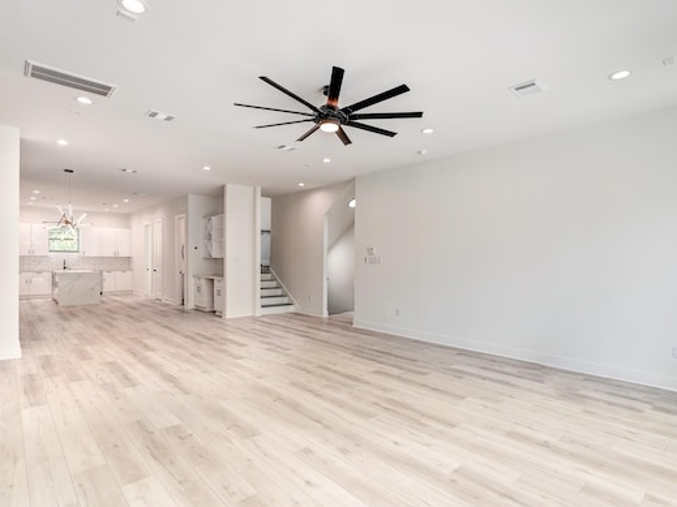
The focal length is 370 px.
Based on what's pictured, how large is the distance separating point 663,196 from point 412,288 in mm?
3476

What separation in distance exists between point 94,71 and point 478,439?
14.2ft

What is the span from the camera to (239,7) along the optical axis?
2.45 m

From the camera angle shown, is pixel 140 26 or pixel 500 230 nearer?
pixel 140 26

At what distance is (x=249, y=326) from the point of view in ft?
23.5

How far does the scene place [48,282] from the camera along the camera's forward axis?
40.1ft

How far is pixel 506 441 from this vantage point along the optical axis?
2.70 meters

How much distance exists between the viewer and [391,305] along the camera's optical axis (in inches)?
263

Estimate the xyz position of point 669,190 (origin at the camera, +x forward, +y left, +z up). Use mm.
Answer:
(3898, -3526, 662)

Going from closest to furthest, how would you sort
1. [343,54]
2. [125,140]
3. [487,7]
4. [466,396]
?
[487,7] → [343,54] → [466,396] → [125,140]

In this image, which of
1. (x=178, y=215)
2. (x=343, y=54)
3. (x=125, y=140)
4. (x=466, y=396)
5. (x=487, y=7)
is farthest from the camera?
(x=178, y=215)

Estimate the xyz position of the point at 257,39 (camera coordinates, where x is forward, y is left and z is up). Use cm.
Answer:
(279, 59, 157)

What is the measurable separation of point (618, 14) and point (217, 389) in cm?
445

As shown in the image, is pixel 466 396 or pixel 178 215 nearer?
pixel 466 396

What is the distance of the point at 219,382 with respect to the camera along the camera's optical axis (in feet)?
12.9

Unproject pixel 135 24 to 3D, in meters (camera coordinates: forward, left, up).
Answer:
(2.63, 1.40, 1.58)

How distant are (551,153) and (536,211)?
29.9 inches

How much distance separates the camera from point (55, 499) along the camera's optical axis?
203 cm

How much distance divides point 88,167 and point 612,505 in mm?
8211

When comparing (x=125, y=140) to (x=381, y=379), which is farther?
(x=125, y=140)

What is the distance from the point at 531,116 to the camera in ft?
13.8

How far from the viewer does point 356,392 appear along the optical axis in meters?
3.65

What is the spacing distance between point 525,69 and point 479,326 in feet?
11.5
